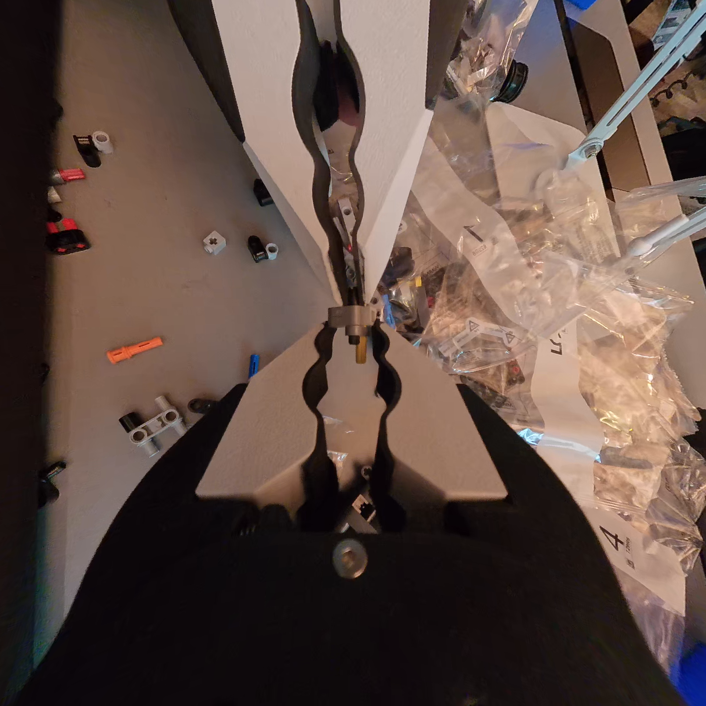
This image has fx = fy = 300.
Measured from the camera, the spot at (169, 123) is 0.188 m away.
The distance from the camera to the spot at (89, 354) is 0.152 m.
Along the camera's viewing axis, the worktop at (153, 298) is 0.167 m out.
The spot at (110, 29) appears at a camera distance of 0.184 m.
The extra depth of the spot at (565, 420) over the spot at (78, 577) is 0.070 m.
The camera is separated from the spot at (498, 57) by 0.271 m.
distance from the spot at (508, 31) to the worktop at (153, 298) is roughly 0.375 m
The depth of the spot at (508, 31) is 0.267 m.
